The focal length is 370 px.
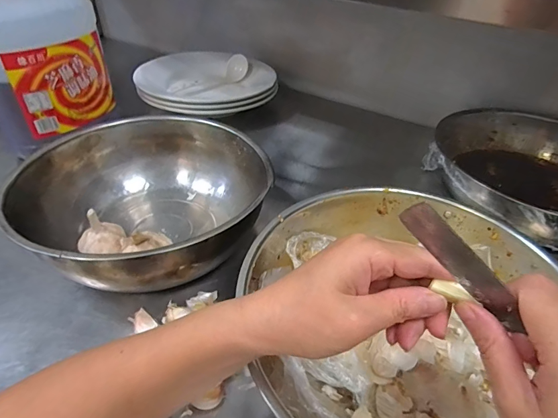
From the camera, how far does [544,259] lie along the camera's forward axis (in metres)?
0.38

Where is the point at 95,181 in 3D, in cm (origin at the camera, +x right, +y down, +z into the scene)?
(-24.7, -3.7, 51.8)

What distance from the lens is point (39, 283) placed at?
45.4 centimetres

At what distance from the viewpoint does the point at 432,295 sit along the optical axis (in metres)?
0.22

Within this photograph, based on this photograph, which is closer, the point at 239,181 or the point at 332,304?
the point at 332,304

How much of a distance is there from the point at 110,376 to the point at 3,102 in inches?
22.98

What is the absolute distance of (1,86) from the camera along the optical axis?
0.61 m

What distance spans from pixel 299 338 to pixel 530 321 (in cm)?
12.1

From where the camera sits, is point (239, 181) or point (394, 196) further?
point (239, 181)

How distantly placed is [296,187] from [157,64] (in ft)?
1.64

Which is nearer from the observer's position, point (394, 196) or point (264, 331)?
point (264, 331)

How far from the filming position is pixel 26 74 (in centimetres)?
56.2

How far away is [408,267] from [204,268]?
27.7 centimetres

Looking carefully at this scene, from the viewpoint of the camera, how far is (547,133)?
0.61 meters

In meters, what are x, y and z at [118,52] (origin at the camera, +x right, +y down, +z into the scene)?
(-0.543, -0.531, 1.299)

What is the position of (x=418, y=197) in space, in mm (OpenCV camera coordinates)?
(172, -13, 451)

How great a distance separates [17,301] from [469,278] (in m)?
0.47

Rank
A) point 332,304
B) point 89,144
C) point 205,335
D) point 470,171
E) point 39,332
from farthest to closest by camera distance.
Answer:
point 470,171, point 89,144, point 39,332, point 205,335, point 332,304

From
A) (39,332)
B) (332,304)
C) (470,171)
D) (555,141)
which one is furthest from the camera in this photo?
(470,171)

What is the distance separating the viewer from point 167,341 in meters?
0.24

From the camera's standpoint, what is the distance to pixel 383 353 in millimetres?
333

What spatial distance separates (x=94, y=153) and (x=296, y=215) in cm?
30.6

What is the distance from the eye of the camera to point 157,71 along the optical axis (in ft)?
2.80
